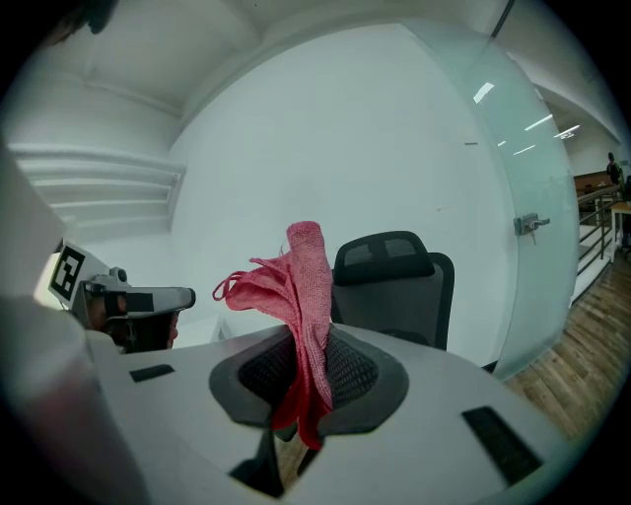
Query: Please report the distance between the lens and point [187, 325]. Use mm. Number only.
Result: 878
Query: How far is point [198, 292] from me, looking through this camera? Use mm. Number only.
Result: 1128
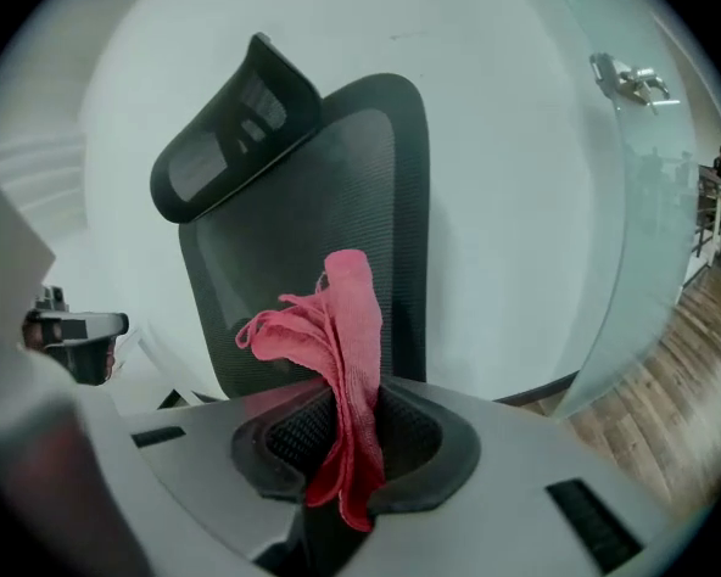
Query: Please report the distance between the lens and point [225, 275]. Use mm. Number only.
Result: 283
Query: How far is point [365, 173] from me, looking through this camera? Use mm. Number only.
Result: 177
